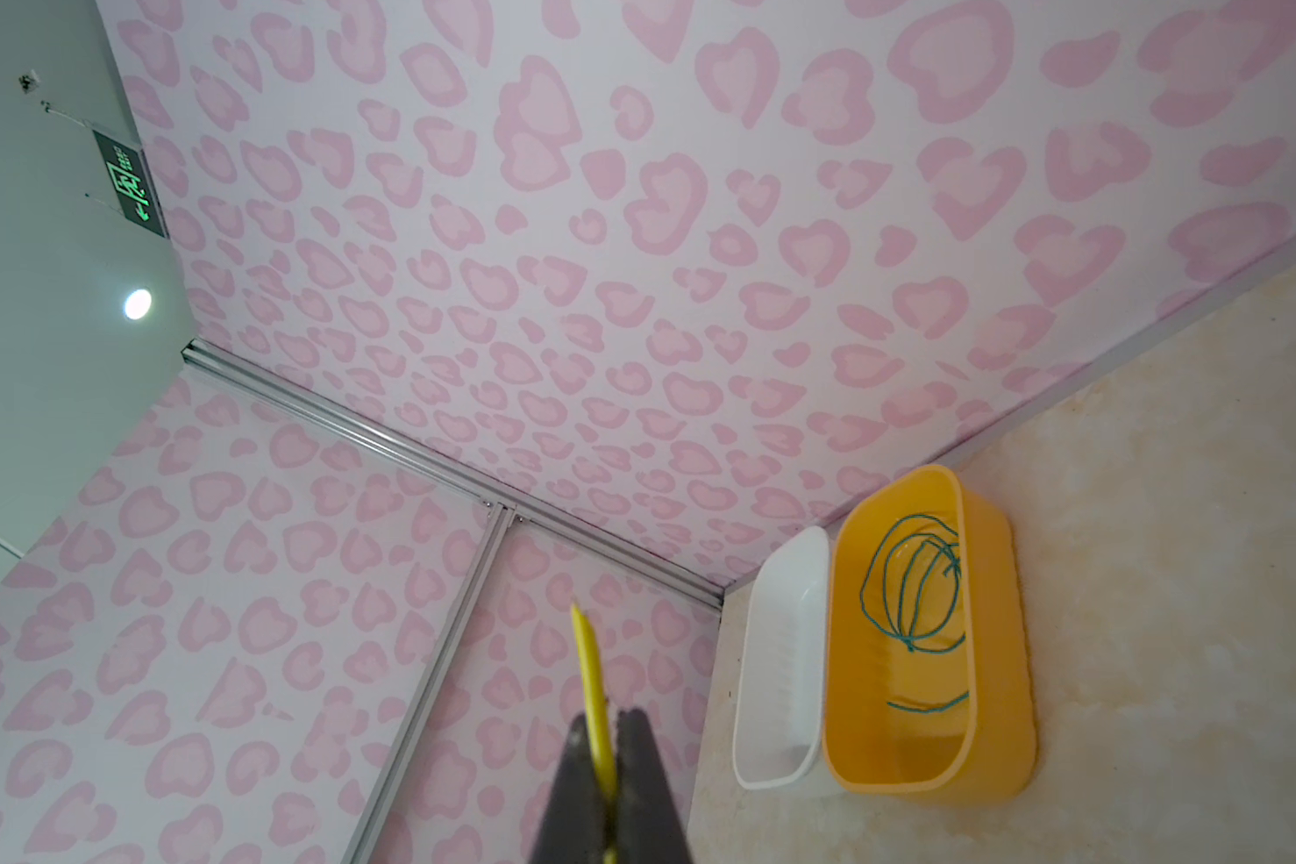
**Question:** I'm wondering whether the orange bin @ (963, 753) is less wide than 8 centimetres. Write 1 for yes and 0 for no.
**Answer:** 0

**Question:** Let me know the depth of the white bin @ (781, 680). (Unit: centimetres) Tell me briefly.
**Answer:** The depth of the white bin @ (781, 680) is 68.3 centimetres.

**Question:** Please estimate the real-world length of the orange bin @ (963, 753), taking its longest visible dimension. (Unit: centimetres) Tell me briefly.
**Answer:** The estimated length of the orange bin @ (963, 753) is 24.5 centimetres.

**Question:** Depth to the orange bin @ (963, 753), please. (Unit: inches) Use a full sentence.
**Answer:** The range from the camera to the orange bin @ (963, 753) is 14.8 inches.

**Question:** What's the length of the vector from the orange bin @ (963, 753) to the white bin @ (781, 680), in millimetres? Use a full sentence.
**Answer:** distance from the orange bin @ (963, 753) to the white bin @ (781, 680) is roughly 321 millimetres

